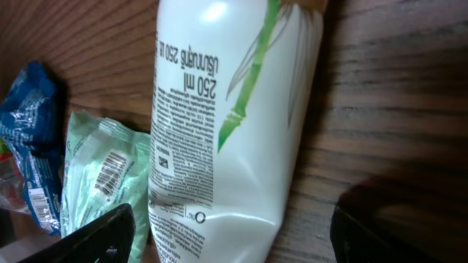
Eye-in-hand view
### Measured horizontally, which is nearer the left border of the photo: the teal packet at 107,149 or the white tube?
the teal packet

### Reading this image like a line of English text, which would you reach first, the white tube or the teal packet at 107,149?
the teal packet

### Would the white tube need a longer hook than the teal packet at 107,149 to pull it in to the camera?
no

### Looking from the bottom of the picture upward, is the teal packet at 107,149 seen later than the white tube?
no

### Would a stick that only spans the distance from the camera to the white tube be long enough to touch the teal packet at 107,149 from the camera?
no

